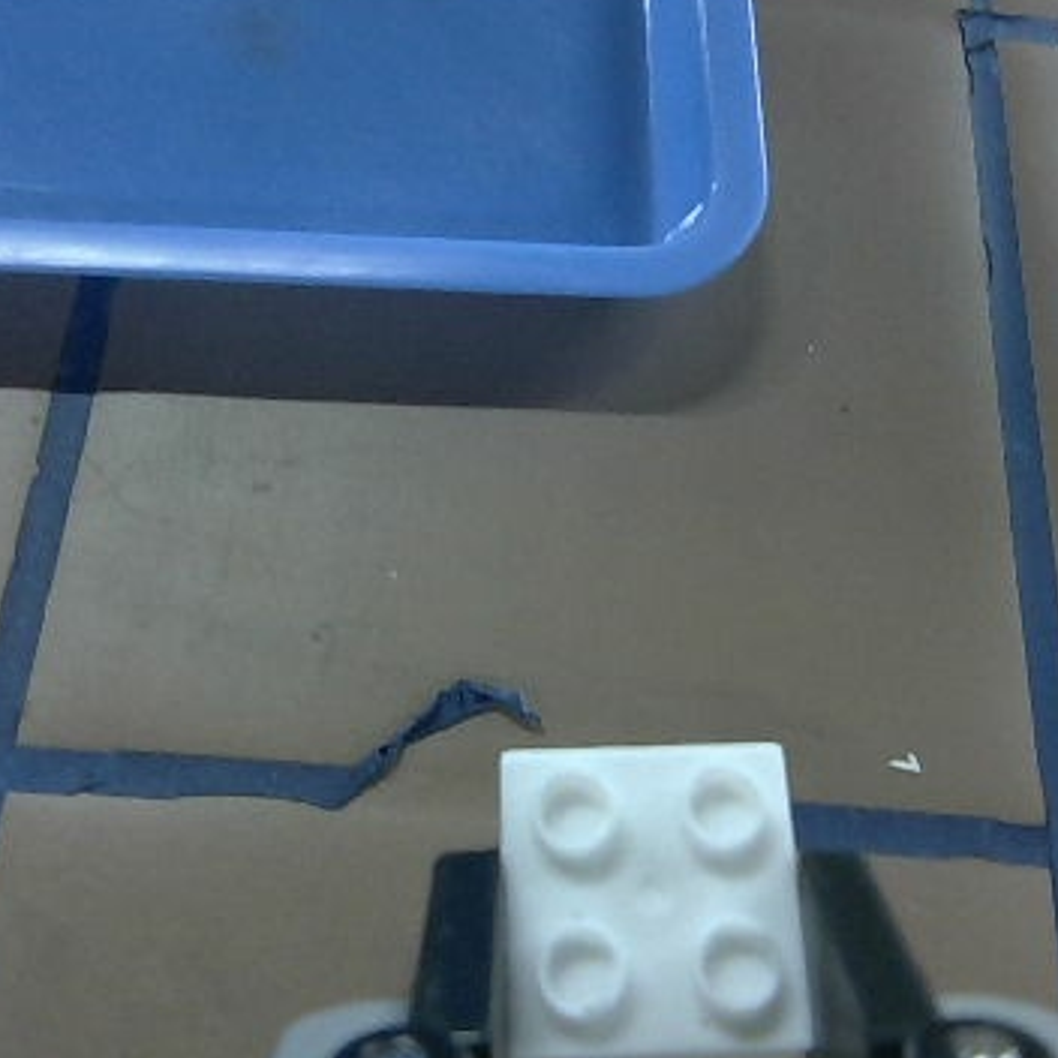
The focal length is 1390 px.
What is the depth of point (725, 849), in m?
0.143
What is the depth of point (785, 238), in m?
0.376
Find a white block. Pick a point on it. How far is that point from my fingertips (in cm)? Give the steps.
Where the fingertips would meet: pixel (653, 948), depth ≈ 16.0 cm
White block: pixel (650, 909), depth ≈ 14.2 cm
Forward = object depth - fingertip depth = 14.2 - 16.0 = -1.8 cm
Right of the fingertips ≈ -0.1 cm
Down from the fingertips ≈ -1.1 cm
Total distance = √(forward² + right² + down²) = √((-1.8)² + (-0.1)² + (-1.1)²) = 2.1 cm
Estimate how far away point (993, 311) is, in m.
0.370
